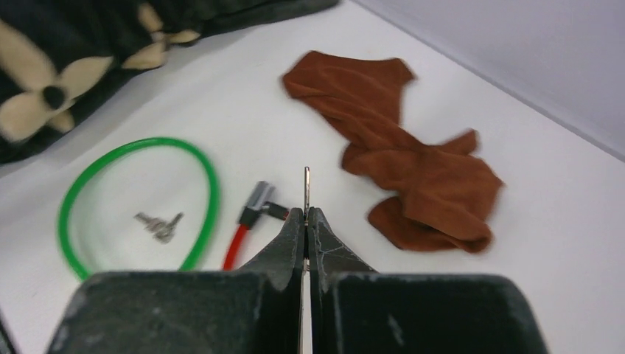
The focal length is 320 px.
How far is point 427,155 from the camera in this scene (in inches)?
14.13

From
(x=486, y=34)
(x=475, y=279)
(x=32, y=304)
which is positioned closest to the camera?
(x=475, y=279)

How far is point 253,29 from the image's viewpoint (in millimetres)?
578

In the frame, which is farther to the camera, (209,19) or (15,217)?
(209,19)

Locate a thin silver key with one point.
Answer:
(306, 184)

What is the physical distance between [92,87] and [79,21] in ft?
0.30

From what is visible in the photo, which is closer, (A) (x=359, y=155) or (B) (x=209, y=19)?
(A) (x=359, y=155)

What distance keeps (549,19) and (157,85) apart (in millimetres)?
588

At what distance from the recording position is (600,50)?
0.42 m

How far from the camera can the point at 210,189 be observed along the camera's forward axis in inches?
16.02

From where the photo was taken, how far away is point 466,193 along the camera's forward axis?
13.51 inches

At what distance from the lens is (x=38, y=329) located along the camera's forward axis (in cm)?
33.4

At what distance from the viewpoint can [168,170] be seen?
1.414 ft

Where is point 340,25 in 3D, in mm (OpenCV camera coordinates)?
(54, -285, 592)

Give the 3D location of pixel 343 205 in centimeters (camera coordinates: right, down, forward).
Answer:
(4.2, 3.5, 41.2)

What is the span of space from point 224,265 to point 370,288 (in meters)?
0.35

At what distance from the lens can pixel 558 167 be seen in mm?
450

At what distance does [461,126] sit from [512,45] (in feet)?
0.52
